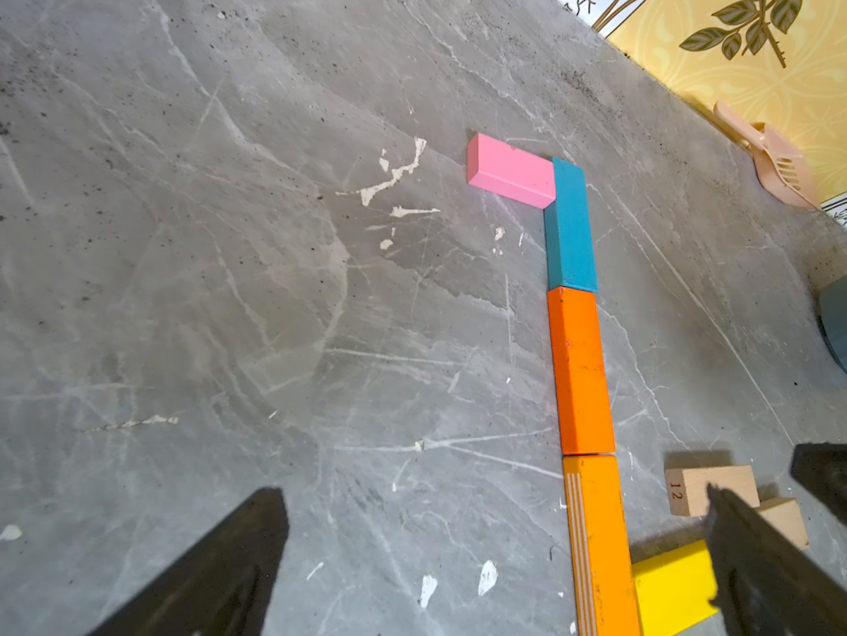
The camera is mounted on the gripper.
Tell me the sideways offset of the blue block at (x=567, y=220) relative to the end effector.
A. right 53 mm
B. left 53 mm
A
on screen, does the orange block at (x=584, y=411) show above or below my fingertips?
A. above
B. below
A
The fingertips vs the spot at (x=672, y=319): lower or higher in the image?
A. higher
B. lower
B
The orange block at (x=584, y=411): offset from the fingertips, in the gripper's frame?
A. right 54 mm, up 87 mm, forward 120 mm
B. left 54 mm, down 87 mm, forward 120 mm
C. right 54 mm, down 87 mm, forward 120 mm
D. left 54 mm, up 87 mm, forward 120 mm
C
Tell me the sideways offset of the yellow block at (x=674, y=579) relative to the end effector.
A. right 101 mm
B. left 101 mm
A
